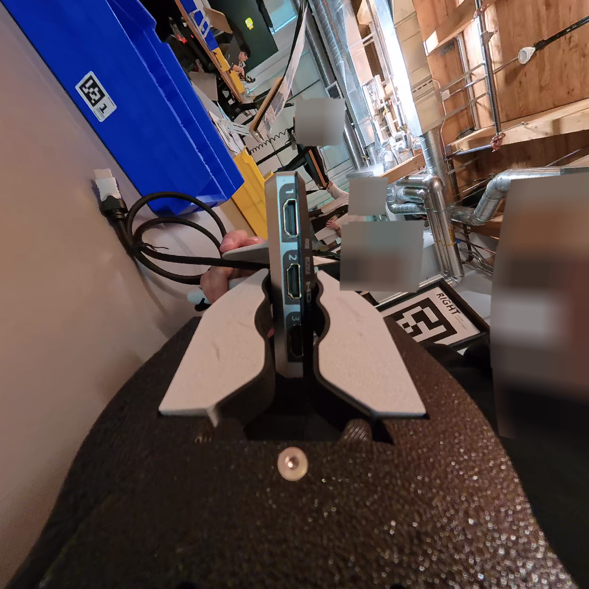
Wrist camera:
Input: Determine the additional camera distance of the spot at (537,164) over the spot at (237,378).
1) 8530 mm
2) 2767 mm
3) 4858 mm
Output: 2
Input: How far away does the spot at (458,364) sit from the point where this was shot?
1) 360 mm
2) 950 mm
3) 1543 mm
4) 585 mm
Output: 1
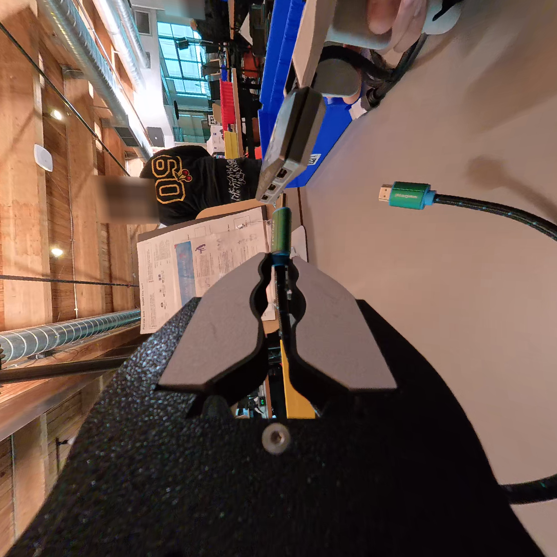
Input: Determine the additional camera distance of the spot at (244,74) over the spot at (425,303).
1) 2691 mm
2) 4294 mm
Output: 2
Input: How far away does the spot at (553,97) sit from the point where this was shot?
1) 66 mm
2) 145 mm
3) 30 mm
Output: 2
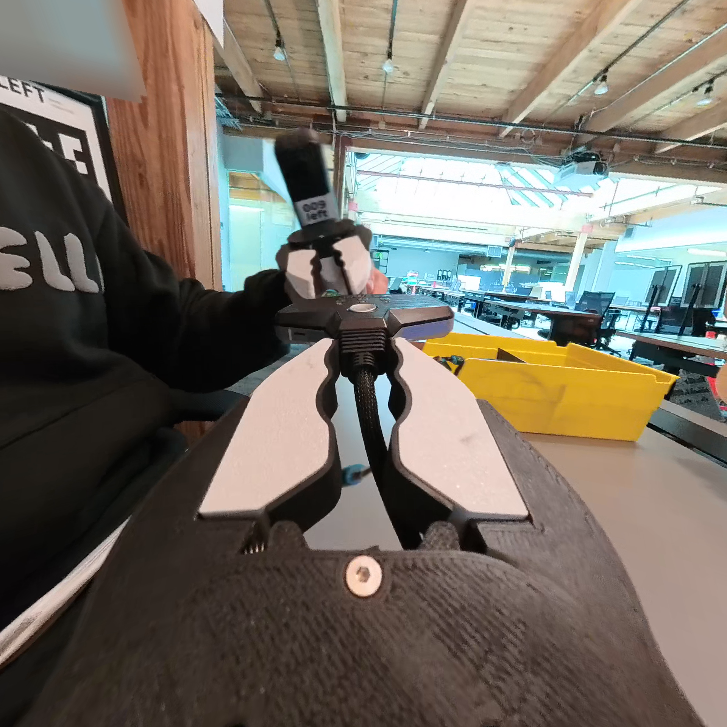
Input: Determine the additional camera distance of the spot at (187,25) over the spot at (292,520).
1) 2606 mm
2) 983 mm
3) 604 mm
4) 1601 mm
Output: 3
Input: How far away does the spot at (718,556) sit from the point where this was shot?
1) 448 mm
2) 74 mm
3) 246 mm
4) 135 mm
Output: 3
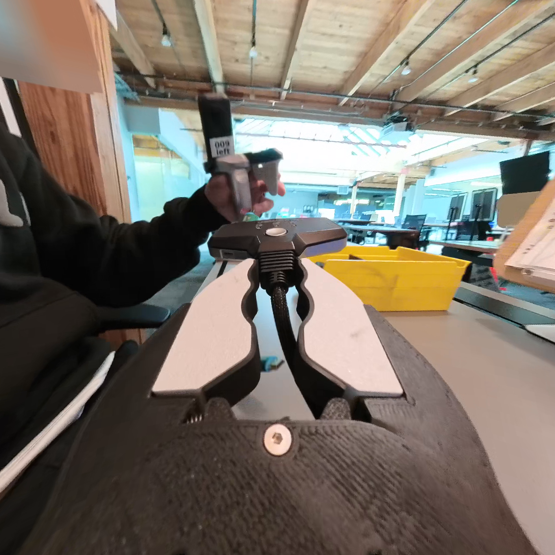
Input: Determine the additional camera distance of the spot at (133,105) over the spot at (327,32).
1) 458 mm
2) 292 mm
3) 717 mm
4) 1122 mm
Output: 4
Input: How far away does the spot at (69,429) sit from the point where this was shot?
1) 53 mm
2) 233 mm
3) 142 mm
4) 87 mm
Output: 2
